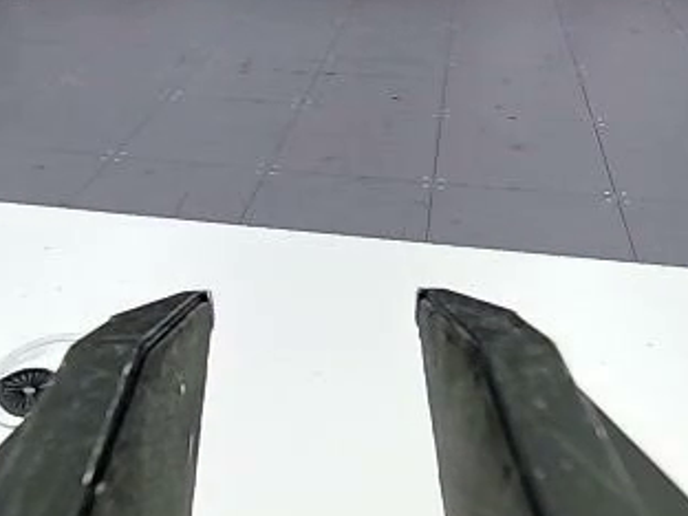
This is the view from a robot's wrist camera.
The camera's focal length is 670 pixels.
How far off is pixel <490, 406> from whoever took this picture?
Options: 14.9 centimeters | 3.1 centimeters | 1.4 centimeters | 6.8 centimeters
6.8 centimeters
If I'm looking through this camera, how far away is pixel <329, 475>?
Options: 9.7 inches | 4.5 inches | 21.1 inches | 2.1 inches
9.7 inches
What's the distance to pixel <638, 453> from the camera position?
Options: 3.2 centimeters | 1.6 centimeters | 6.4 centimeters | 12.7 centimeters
6.4 centimeters
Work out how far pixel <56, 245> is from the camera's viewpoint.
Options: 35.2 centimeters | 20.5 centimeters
35.2 centimeters
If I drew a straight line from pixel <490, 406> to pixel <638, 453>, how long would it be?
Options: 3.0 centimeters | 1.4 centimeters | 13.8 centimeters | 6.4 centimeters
1.4 centimeters
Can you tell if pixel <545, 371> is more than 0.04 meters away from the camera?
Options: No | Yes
Yes
